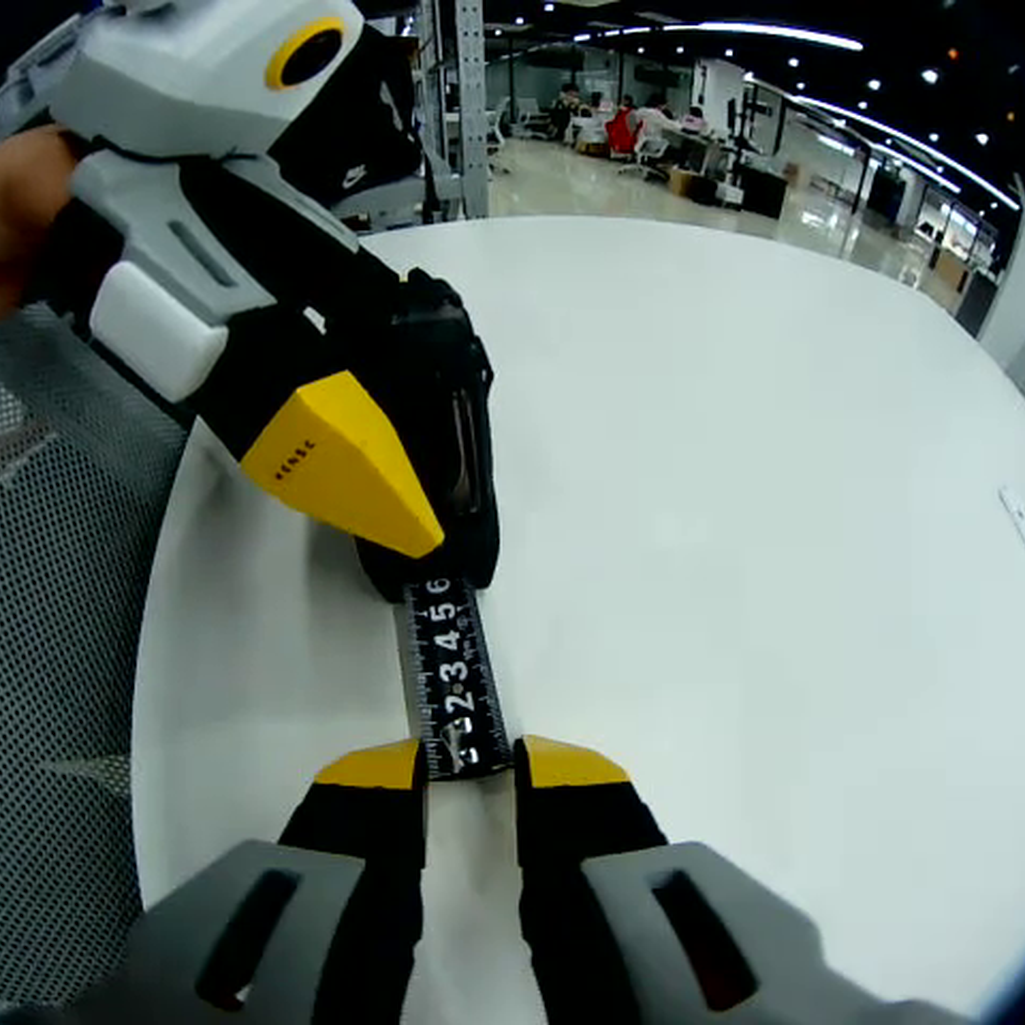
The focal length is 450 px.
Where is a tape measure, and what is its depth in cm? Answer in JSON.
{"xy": [451, 684], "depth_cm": 11.9}
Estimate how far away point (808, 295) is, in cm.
31.6
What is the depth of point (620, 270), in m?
0.310
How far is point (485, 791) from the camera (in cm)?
11.5
